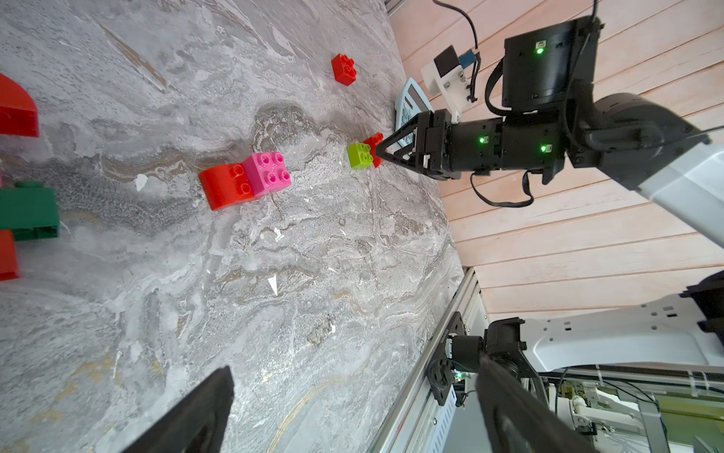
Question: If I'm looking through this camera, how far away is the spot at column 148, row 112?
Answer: Around 20.0 cm.

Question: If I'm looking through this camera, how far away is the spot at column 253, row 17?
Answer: Around 30.0 cm.

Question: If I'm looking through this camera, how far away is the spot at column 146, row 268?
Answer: Around 18.0 cm.

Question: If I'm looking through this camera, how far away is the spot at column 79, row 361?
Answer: Around 14.8 cm.

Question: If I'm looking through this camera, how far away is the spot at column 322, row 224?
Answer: Around 31.7 cm.

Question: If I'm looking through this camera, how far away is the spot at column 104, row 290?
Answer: Around 16.2 cm.

